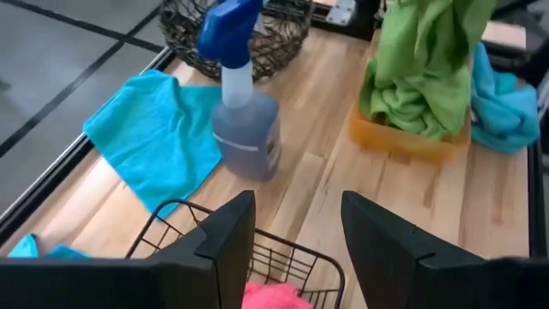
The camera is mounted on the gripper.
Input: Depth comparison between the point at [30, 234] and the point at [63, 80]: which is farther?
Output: The point at [63, 80]
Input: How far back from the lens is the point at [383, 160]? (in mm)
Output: 489 mm
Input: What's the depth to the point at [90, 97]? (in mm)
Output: 1798 mm
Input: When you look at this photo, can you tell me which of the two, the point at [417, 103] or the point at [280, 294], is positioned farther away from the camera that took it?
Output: The point at [417, 103]
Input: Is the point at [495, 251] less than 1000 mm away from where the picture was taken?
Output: Yep
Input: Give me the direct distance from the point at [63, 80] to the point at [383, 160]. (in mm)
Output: 2229 mm
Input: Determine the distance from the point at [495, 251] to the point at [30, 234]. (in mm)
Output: 700 mm
